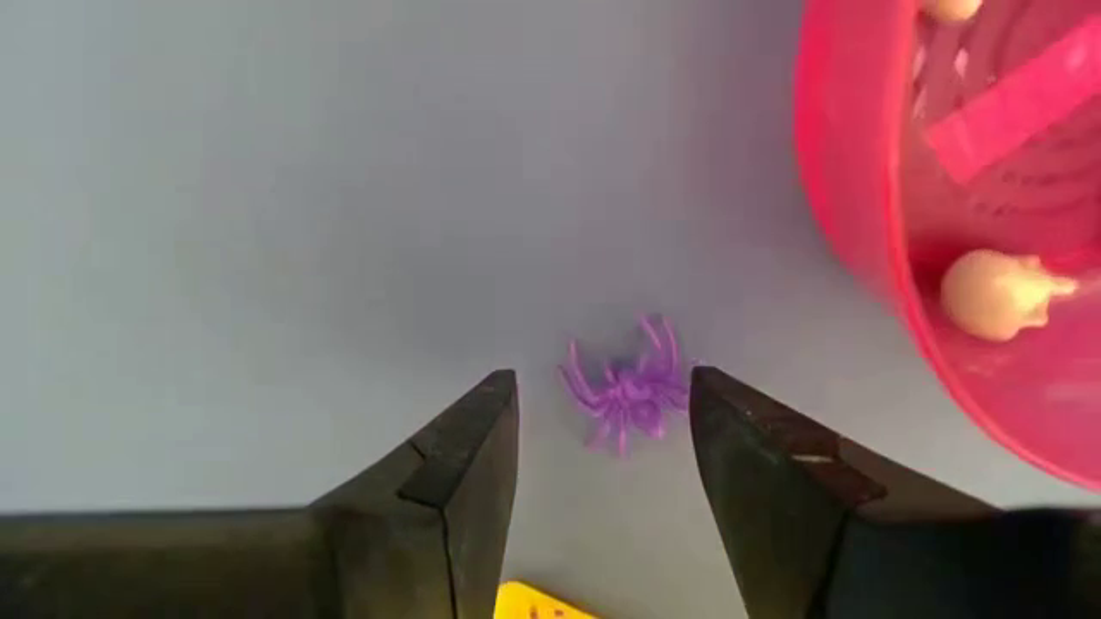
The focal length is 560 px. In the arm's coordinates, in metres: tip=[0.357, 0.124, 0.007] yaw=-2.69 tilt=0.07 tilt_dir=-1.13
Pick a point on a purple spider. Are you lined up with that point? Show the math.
Purple spider: at (628, 387)
Going straight down, the gripper lands at: (595, 380)
Offset right in the image ≈ 0.008 m
Offset up in the image ≈ -0.002 m
Image right, in the arm's axes = (cos(yaw), sin(yaw)) = (cos(-2.69), sin(-2.69)) = (-0.900, -0.436)
Image up, in the arm's axes = (-sin(yaw), cos(yaw)) = (0.436, -0.900)
Move = offset right × image right + offset up × image up = 0.008 × (-0.900, -0.436) + (-0.002) × (0.436, -0.900) = (-0.008, -0.002) m
Target = tip + move = (0.357, 0.124) + (-0.008, -0.002) = (0.349, 0.122) m
Length of the move = √((-0.008)² + (-0.002)²) = 0.008 m
Lined up (within 0.02 m)? 0.008 < 0.02, so yes
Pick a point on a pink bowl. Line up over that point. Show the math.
Pink bowl: at (964, 224)
Going straight down, the gripper lands at: (595, 380)
Offset right in the image ≈ 0.071 m
Offset up in the image ≈ 0.034 m
Image right, in the arm's axes = (cos(yaw), sin(yaw)) = (cos(-2.69), sin(-2.69)) = (-0.900, -0.436)
Image up, in the arm's axes = (-sin(yaw), cos(yaw)) = (0.436, -0.900)
Move = offset right × image right + offset up × image up = 0.071 × (-0.900, -0.436) + 0.034 × (0.436, -0.900) = (-0.049, -0.062) m
Target = tip + move = (0.357, 0.124) + (-0.049, -0.062) = (0.308, 0.062) m
Length of the move = √((-0.049)² + (-0.062)²) = 0.079 m
Lined up before moving (within 0.02 m)? 0.079 ≥ 0.02, so no
